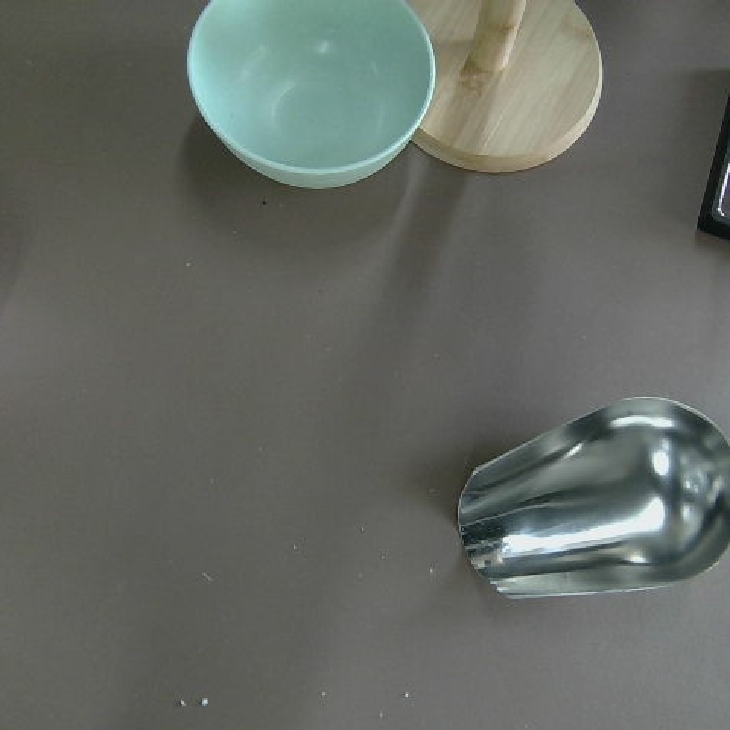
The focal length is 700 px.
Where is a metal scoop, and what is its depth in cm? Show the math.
Position in the image: (612, 496)
Endpoints: (675, 401), (690, 577)
Size in pixels = √((690 - 675)² + (577 - 401)²) = 177 px
Actual size ≈ 9.2 cm
Depth = focal length · actual size / size in pixels = 700 · 9.2 / 177 = 36.4 cm
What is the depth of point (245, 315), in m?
0.409
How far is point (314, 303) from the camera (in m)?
0.414
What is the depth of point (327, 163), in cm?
42.1
